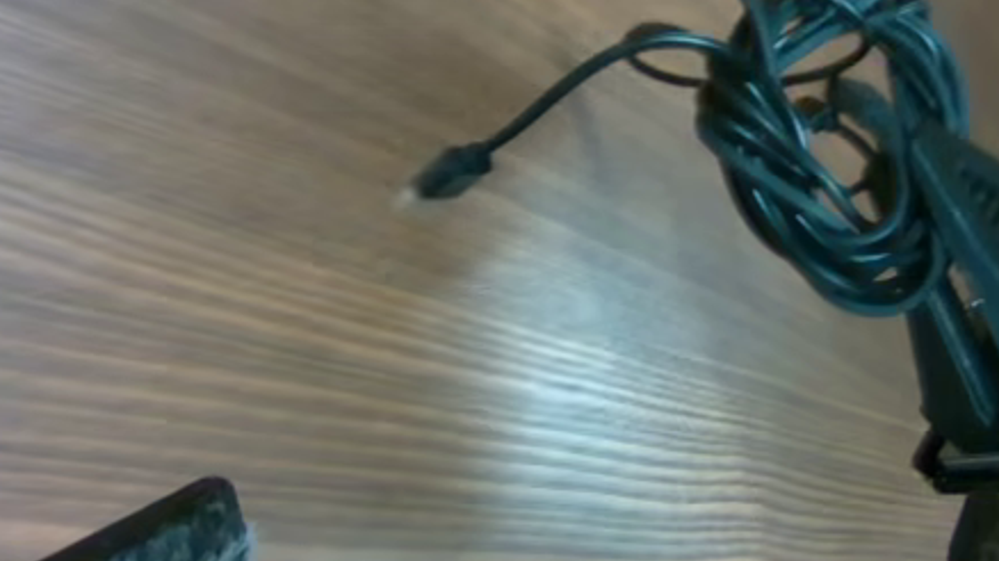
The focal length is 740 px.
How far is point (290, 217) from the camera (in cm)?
25.3
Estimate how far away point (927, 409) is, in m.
0.214
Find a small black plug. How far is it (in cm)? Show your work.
Position in the image: (459, 167)
Endpoints: (423, 196), (483, 147)
Span in the image = √((483 - 423)² + (196 - 147)²) = 77 px
Physical span ≈ 3.2 cm
Depth = focal length · physical span / span in the image = 740 · 3.2 / 77 = 30.8 cm
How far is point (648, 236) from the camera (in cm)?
35.8
